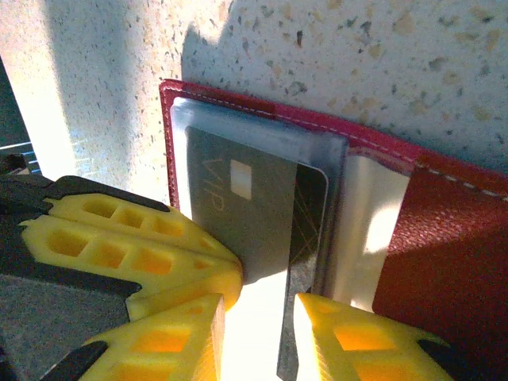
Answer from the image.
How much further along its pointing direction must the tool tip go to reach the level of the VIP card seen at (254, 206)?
1.2 cm.
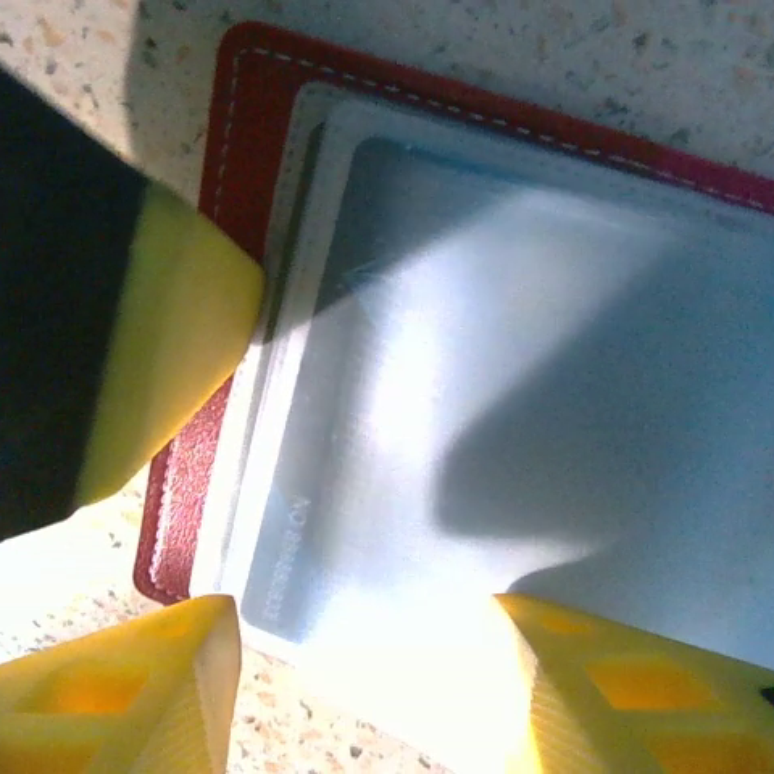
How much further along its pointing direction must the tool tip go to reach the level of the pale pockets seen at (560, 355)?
0.9 cm.
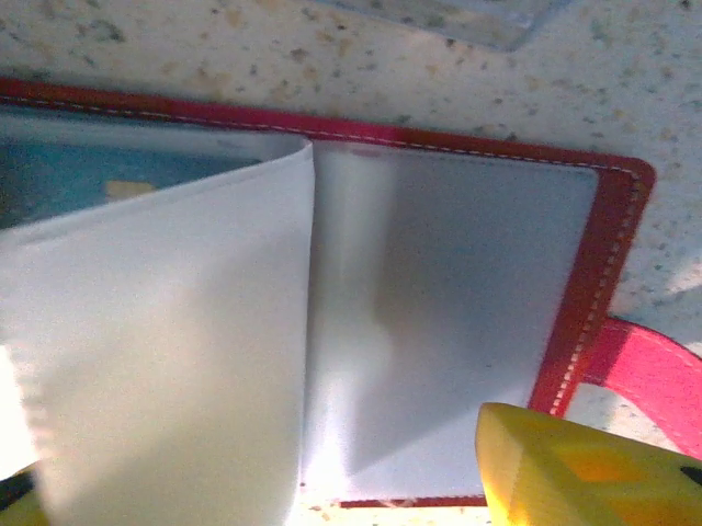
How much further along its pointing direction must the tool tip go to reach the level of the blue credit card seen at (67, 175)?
0.9 cm.
